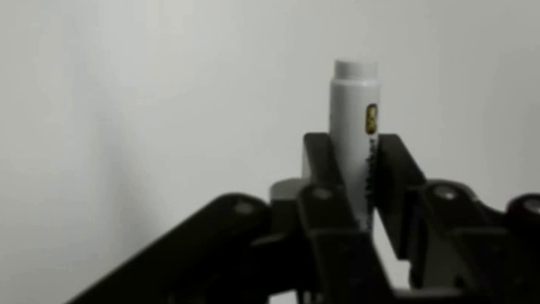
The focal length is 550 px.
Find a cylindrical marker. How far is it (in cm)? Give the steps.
Location: (355, 84)
Edges: (332, 144), (377, 146)
Size in the image = sqrt((377 - 332)**2 + (146 - 144)**2) = 45 px
True size ~ 1.3 cm
Depth = focal length * true size / size in the image = 550 * 1.3 / 45 = 15.9 cm
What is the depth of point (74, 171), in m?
0.300
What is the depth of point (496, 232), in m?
0.104
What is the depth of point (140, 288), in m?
0.095
